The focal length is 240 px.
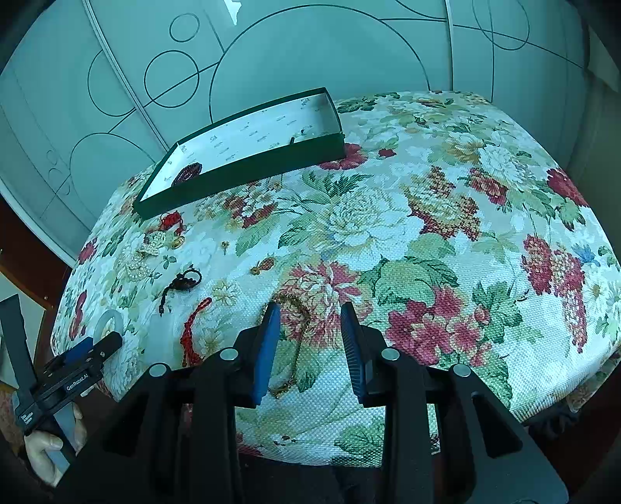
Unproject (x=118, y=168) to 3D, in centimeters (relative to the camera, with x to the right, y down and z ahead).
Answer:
(-60.1, -25.7, 53.7)

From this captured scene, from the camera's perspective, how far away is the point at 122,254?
294 mm

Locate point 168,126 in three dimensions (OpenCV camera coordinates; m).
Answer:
(-0.356, -0.311, 0.462)

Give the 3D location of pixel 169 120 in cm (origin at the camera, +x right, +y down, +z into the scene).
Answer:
(-34.6, -31.9, 44.9)

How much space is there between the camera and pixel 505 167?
19.8cm

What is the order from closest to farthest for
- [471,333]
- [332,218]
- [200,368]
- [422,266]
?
[200,368]
[471,333]
[422,266]
[332,218]

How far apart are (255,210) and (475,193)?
0.229 meters

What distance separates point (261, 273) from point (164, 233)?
0.604 feet

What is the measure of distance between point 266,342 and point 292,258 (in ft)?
0.380

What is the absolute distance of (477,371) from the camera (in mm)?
109

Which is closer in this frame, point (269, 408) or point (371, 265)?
point (269, 408)

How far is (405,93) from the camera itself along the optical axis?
36.0 centimetres

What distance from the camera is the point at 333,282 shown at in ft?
0.580

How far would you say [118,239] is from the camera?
32.7 centimetres

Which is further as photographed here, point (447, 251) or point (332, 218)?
point (332, 218)

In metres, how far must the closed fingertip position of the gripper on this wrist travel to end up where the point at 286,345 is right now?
0.045

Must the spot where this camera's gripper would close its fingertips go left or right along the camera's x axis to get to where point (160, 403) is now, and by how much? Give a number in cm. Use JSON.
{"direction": "left", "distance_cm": 4.6}

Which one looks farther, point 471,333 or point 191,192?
point 191,192

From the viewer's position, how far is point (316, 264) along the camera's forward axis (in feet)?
0.623

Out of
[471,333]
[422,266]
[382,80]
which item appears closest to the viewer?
[471,333]

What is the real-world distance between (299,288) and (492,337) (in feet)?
0.487

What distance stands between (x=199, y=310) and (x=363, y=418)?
0.159m

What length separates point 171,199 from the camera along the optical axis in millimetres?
295

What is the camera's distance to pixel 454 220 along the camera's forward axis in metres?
0.179

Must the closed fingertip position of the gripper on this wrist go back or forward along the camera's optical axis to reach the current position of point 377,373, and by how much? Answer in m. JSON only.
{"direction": "back", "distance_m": 0.058}

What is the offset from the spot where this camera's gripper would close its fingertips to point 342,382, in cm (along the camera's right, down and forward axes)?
(1.9, 4.6, 0.4)

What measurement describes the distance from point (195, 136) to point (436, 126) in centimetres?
44.8
